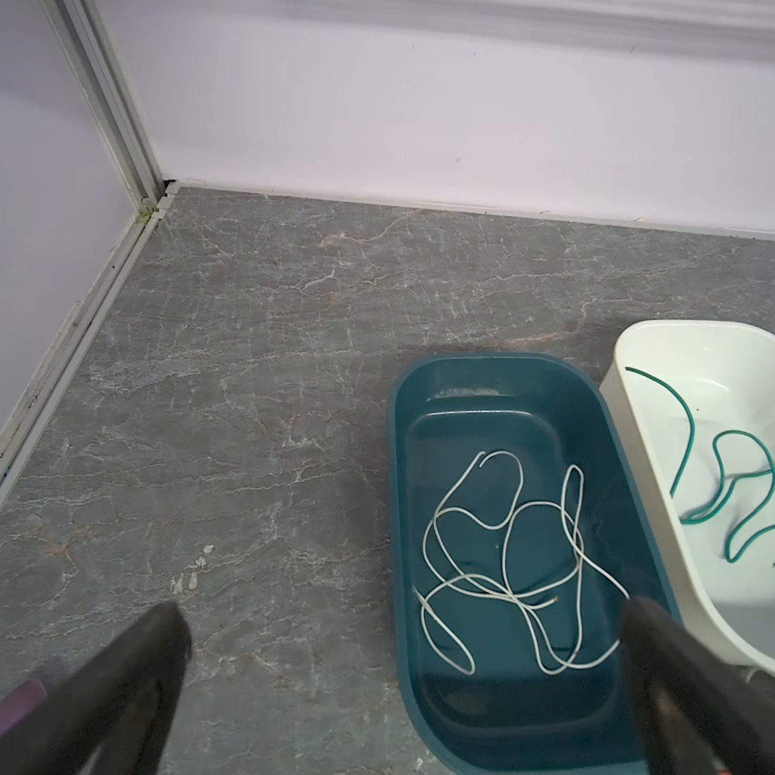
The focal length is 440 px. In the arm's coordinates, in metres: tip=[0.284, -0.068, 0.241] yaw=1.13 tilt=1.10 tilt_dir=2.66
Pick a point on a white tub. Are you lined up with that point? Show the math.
White tub: at (766, 615)
Going straight down, the gripper lands at: (364, 694)
Gap right in the image ≈ 0.287 m
Gap up in the image ≈ 0.040 m
Image right, in the arm's axes = (cos(yaw), sin(yaw)) = (cos(1.13), sin(1.13)) = (0.427, 0.904)
Image up, in the arm's axes = (-sin(yaw), cos(yaw)) = (-0.904, 0.427)
Move = gap right × image right + gap up × image up = 0.287 × (0.427, 0.904) + 0.040 × (-0.904, 0.427) = (0.086, 0.277) m
Target = tip + move = (0.284, -0.068) + (0.086, 0.277) = (0.370, 0.209) m
Distance to move = √(0.086² + 0.277²) = 0.290 m
Lined up (within 0.02 m)? 0.290 ≥ 0.02, so no
